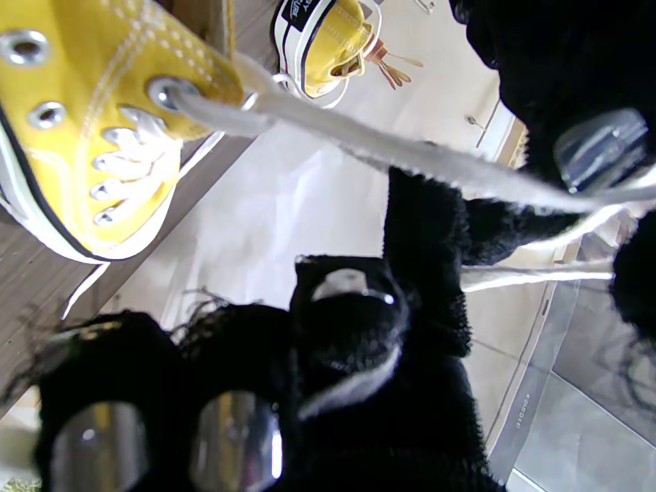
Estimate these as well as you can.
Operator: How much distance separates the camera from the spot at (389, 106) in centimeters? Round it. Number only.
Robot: 59
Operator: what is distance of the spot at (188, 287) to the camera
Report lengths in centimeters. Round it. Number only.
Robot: 46
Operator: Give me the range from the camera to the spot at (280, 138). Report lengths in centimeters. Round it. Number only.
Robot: 52
